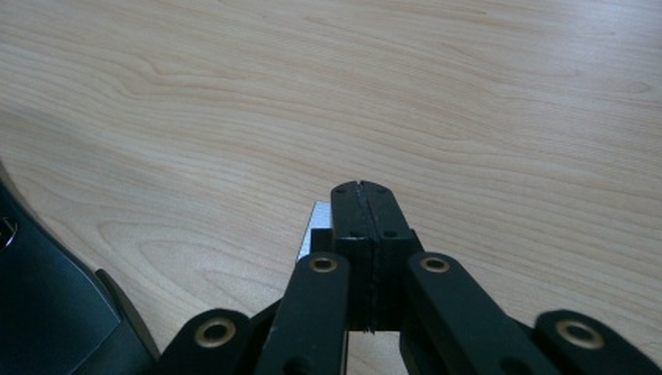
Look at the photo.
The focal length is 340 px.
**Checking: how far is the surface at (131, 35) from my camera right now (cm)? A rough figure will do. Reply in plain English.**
Around 28 centimetres.

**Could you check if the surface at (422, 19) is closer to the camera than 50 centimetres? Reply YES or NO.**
YES.

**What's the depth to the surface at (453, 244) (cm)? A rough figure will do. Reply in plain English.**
17 centimetres from the camera.

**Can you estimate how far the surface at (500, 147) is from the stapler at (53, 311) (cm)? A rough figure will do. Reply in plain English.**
Best guess: 24 centimetres.

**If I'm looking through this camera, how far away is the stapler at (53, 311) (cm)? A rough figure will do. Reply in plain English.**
14 centimetres or so.

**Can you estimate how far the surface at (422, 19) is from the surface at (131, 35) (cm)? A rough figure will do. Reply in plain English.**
About 24 centimetres.

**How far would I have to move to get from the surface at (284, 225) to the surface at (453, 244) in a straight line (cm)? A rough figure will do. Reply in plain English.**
Somewhere around 9 centimetres.

